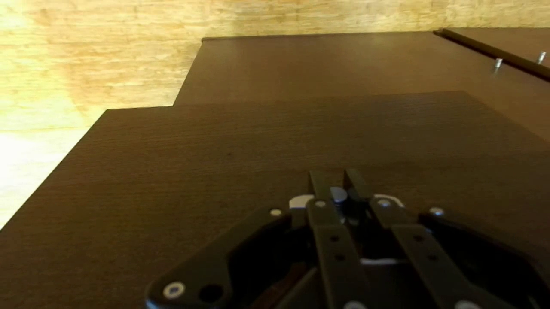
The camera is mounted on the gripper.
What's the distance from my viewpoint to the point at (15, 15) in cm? 87.7
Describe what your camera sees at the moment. My black gripper reaches in from the bottom of the view, over flat dark brown panels that look like wood. A narrow dark brown strip and a couple of small silvery pegs are at the upper right. Behind the panels and to the left is a pale yellowish surface with a wood-like grain, brightly lit at the left.
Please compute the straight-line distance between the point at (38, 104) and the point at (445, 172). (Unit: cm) 121.1
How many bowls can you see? There are no bowls in view.
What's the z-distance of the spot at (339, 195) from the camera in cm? 14.3
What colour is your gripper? Mostly black, with silvery screws.
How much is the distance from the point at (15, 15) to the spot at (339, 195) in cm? 113.0
